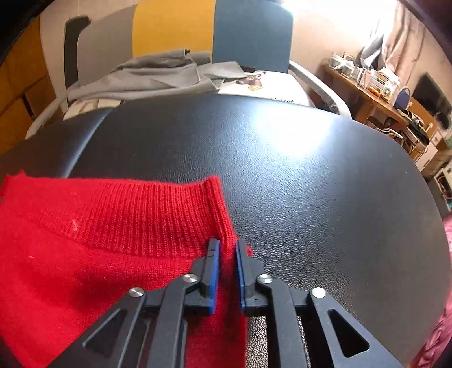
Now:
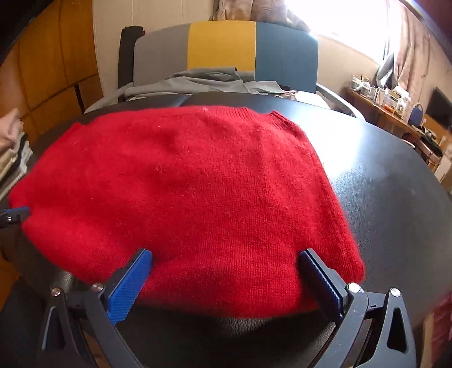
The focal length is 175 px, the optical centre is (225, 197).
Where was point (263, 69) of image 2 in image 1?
[222, 48]
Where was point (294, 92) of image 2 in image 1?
[260, 75]
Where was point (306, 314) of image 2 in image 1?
out of view
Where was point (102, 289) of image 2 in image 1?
on the gripper
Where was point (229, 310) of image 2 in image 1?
out of view
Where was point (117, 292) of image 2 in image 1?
on the gripper
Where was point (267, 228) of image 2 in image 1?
out of view
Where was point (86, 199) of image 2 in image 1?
out of view
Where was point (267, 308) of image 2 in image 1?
out of view
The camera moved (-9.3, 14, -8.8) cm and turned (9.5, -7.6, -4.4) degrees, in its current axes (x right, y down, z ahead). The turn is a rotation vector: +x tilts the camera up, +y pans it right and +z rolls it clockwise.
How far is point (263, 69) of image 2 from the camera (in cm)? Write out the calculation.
Same point in image 1: (222, 48)
Lens distortion: too large to triangulate
Estimated depth ≈ 75.4 cm
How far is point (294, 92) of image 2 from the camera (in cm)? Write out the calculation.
Same point in image 1: (260, 75)
Lens distortion: too large to triangulate
Estimated depth ≈ 69.8 cm
